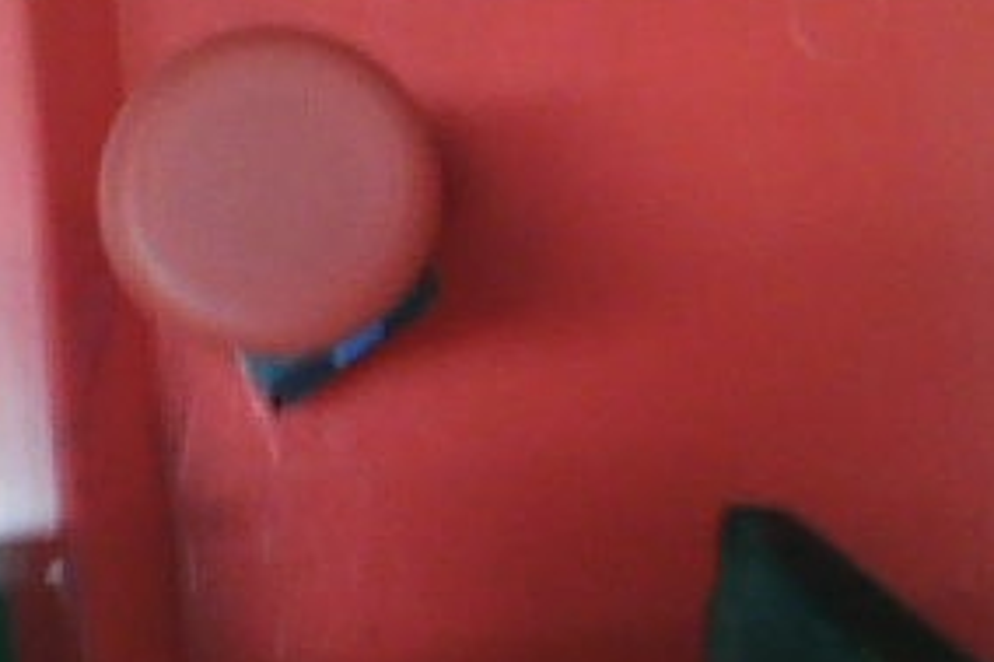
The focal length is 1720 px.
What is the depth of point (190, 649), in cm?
25.0
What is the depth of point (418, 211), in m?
0.189
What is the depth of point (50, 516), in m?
0.227
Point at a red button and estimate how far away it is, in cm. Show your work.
Location: (267, 176)
Endpoints: (110, 136), (429, 243)
Span in pixels = √((429 − 110)² + (243 − 136)²) = 336 px
Physical span ≈ 3.7 cm
Distance from the camera = focal length × physical span / span in pixels = 1720 × 3.7 / 336 = 18.9 cm
